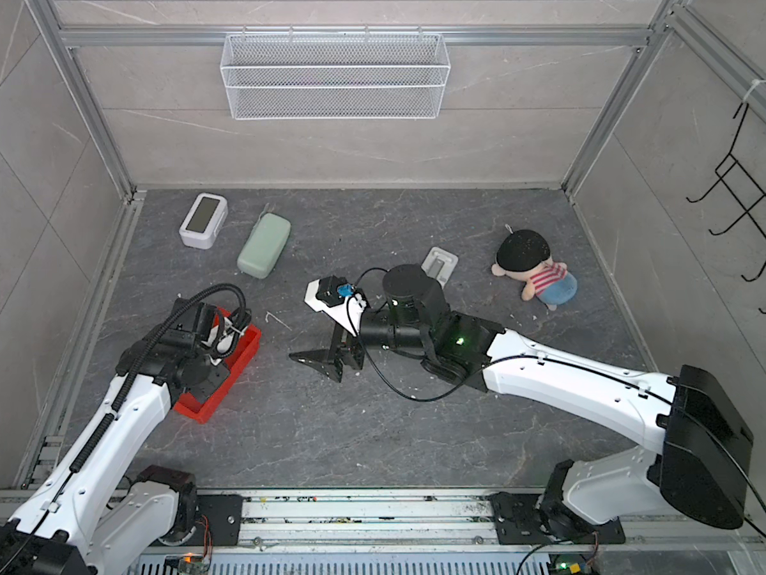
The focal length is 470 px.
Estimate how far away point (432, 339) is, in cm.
58.2
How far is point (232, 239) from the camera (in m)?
1.130
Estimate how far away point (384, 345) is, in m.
0.637
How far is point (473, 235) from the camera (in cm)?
113.1
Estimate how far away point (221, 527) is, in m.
0.741
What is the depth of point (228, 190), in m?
1.220
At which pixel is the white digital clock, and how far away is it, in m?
(206, 216), 1.116 m
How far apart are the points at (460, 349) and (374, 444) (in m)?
0.361
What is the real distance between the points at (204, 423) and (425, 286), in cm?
52.8
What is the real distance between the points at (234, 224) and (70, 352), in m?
0.451
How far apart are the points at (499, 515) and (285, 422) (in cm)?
38.3
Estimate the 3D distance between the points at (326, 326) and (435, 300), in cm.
44.6
